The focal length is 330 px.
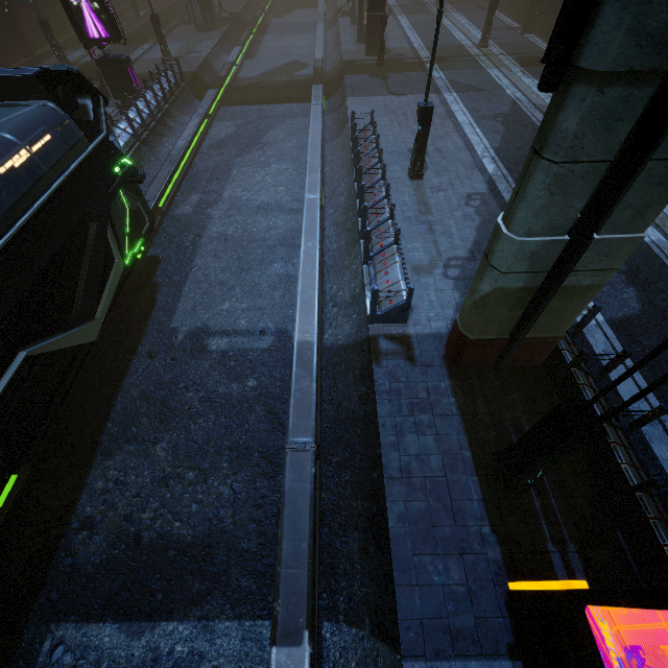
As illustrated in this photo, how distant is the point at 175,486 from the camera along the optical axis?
752 centimetres

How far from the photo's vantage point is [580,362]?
22.3 ft

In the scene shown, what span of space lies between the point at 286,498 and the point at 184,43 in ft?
117

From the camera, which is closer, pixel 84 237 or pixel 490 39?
pixel 84 237

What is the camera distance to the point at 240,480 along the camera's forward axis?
7.56 m

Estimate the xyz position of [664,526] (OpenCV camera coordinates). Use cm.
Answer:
(526, 307, 532)

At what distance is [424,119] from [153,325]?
11297 millimetres

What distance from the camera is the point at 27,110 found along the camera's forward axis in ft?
23.8

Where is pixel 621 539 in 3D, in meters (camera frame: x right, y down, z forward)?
(4.95, 3.53, 5.75)

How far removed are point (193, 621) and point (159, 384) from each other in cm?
540

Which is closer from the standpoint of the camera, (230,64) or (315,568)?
(315,568)

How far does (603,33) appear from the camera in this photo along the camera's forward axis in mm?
3230

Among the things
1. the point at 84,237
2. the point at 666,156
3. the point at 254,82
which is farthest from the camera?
the point at 254,82

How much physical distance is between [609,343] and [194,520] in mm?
10442

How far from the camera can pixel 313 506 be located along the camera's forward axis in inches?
257

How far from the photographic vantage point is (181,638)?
597cm

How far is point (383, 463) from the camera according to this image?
6629mm

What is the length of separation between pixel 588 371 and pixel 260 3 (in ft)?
182

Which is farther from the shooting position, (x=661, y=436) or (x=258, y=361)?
(x=258, y=361)

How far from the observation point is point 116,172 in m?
9.27

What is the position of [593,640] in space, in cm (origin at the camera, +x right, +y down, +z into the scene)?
(310, 367, 400)

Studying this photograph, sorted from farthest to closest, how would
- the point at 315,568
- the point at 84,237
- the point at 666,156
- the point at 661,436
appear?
the point at 84,237
the point at 661,436
the point at 315,568
the point at 666,156

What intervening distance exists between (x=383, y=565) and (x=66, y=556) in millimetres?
6382
